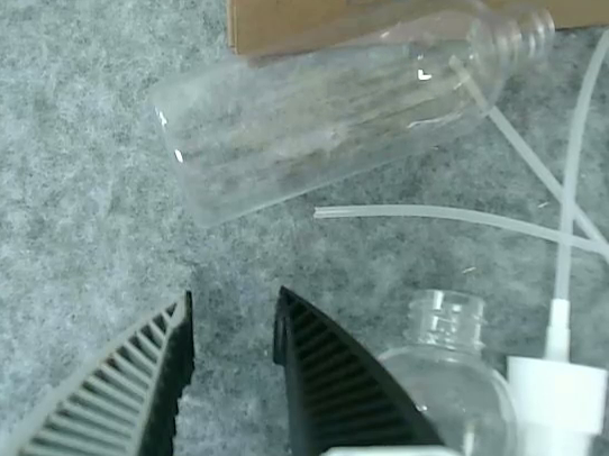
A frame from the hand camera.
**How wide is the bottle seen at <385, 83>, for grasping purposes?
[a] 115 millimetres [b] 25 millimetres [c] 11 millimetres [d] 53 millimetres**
[d] 53 millimetres

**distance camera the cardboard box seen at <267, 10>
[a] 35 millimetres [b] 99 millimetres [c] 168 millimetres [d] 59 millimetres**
[c] 168 millimetres

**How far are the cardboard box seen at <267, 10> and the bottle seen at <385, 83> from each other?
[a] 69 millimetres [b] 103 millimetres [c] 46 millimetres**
[c] 46 millimetres

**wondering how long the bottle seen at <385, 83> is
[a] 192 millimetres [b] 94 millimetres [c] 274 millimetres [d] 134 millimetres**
[d] 134 millimetres

